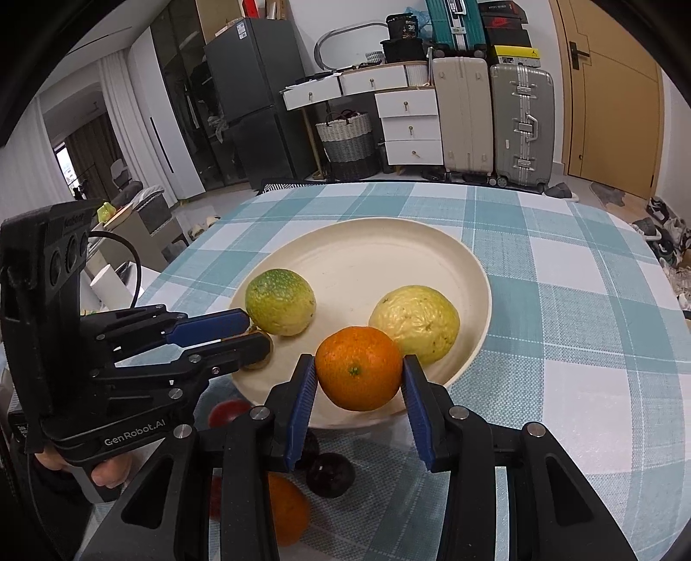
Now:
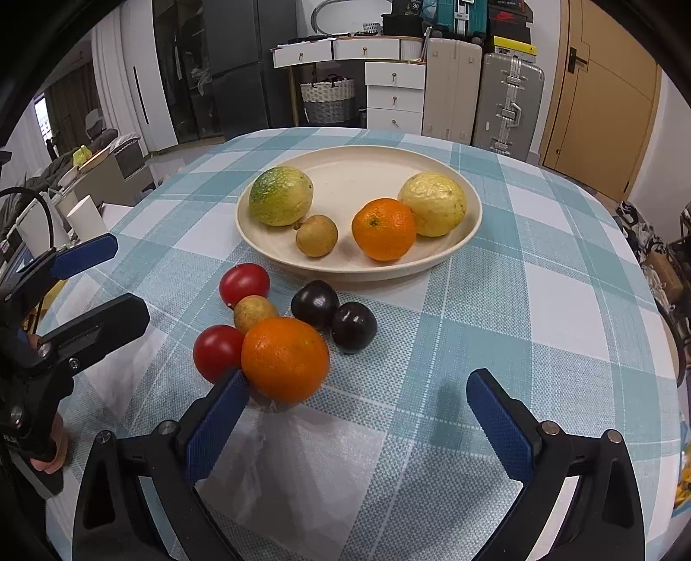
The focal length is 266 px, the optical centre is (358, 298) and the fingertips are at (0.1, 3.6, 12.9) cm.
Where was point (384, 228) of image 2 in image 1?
[362, 379]
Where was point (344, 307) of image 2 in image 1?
[321, 458]
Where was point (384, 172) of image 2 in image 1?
[385, 253]
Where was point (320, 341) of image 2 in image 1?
[300, 499]
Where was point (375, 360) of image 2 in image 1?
[354, 504]
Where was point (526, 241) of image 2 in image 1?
[550, 326]
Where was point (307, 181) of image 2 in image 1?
[301, 287]
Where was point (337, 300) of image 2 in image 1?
[318, 449]
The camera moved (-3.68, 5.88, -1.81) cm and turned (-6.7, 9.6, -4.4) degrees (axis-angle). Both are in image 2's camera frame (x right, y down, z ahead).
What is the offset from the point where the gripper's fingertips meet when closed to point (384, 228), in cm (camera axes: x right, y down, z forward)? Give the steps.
In image 1: (362, 379)
Lens distortion: small
Without the rotation = (362, 379) rotated by (6.7, -9.6, 4.4) degrees = (313, 345)
Parallax in y = 345 - 228 = 117 px
Pixels from centre = 345 - 298 = 47 px
Depth = (focal length * move down - pixels from centre * move ahead) / parallax = (266 * 5.88 - 47 * (-1.81)) / 117 = (1564.08 - (-85.07)) / 117 = 1649.15 / 117 = 14.1 cm
Right of the camera ~ 1.4 cm
Down from the camera ~ -3.9 cm
Offset = (right, down, depth) - fingertips = (1.4, -3.9, 14.1) - (0.1, 3.6, 12.9) = (1.3, -7.5, 1.2) cm
Would the fingertips close on that exact spot? no
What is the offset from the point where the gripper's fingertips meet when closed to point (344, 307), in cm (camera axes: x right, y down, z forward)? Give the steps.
In image 1: (321, 458)
Lens distortion: too large to triangulate
Depth ~ 12.8 cm
Right of the camera = (x - centre x) * depth / focal length = (344 - 358) * 12.8 / 266 = -0.7 cm
Down from the camera = (y - centre y) * depth / focal length = (307 - 298) * 12.8 / 266 = 0.4 cm
Offset = (right, down, depth) - fingertips = (-0.7, 0.4, 12.8) - (0.1, 3.6, 12.9) = (-0.8, -3.2, -0.1) cm
Would the fingertips close on that exact spot? no
